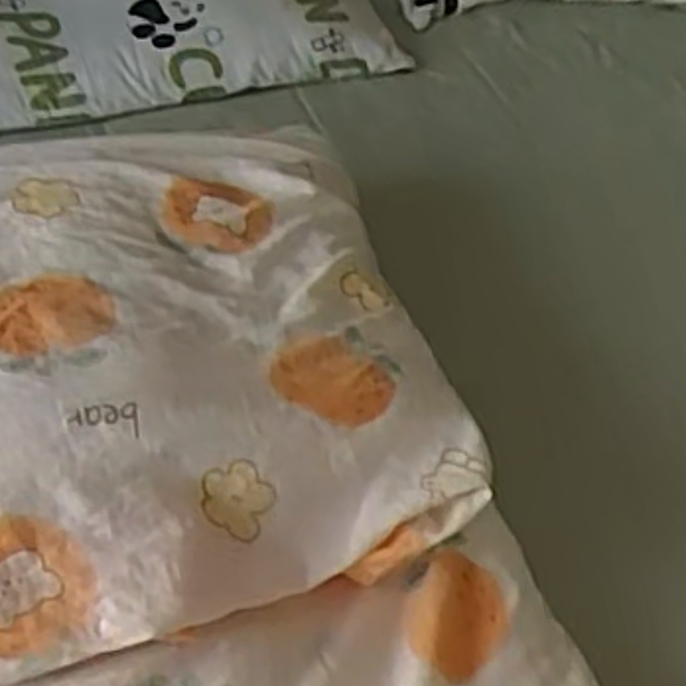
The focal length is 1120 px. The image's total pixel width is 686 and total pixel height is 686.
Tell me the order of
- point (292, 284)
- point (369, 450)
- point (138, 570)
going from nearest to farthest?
point (138, 570) < point (369, 450) < point (292, 284)

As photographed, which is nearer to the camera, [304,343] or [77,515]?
[77,515]

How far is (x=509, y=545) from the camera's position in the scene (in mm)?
878

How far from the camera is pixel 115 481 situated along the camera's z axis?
2.472 feet

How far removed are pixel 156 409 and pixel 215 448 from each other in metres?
0.05

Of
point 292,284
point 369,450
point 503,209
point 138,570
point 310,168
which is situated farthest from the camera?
point 503,209

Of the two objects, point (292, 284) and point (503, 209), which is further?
point (503, 209)

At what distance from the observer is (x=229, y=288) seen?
2.928ft

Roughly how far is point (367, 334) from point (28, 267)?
26.8 cm

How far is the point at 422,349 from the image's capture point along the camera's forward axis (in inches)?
35.35

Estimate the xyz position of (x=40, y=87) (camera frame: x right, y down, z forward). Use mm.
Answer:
(-332, -280, 1211)

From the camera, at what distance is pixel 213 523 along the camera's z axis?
77.4 cm

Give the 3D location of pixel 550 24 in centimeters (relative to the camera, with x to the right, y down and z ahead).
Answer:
(27.5, -42.0, 146.5)

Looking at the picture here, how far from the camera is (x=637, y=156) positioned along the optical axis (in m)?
1.21

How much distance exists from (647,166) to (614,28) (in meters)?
0.35

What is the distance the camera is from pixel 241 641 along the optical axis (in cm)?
76.8

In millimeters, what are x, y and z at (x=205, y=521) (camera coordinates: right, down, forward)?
(-94, 122, 772)

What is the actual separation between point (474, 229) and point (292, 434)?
472mm

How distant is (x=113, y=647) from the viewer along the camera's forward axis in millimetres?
726

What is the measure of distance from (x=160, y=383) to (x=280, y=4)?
2.266 feet

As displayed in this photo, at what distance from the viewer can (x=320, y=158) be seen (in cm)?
102.5

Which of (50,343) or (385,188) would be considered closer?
(50,343)

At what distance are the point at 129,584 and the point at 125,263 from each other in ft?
0.88
